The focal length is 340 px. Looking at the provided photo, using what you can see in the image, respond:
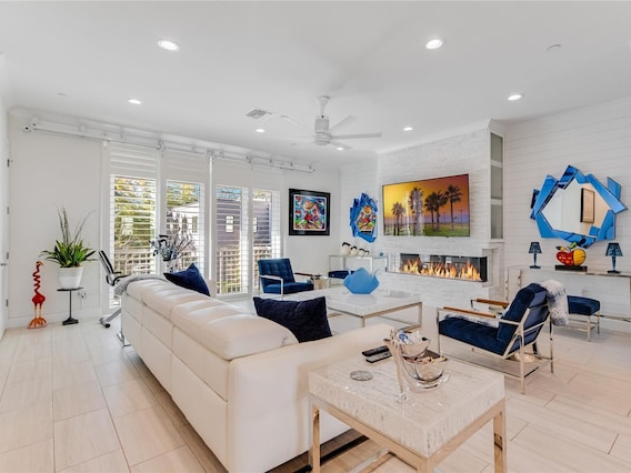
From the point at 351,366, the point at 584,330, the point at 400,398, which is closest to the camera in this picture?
the point at 400,398

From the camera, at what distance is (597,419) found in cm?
224

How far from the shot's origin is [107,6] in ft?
8.08

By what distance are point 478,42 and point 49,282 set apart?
588cm

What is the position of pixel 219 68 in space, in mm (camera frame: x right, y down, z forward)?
(-948, -1664, 3344)

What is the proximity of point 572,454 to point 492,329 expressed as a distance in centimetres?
113

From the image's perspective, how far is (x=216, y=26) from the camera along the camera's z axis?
8.82 ft

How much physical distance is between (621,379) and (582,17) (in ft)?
9.81

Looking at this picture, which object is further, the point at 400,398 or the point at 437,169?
the point at 437,169

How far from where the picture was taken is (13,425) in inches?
87.5

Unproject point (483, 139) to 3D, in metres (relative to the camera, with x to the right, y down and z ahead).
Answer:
(2.50, -1.45, 4.95)

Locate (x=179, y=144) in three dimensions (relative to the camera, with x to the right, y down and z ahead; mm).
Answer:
(-2321, -1567, 5795)

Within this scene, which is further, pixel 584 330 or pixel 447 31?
pixel 584 330

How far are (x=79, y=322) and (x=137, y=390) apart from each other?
2740mm

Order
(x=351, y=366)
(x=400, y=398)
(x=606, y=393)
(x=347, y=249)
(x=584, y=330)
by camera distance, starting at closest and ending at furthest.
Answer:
(x=400, y=398)
(x=351, y=366)
(x=606, y=393)
(x=584, y=330)
(x=347, y=249)

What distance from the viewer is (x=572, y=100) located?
4.11m

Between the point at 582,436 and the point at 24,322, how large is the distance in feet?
19.8

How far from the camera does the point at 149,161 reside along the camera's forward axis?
5474 millimetres

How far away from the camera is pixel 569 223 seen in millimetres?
4439

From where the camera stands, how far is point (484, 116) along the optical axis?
464cm

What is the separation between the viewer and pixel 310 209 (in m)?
7.50

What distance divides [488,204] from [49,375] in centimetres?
554

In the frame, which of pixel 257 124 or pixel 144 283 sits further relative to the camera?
pixel 257 124
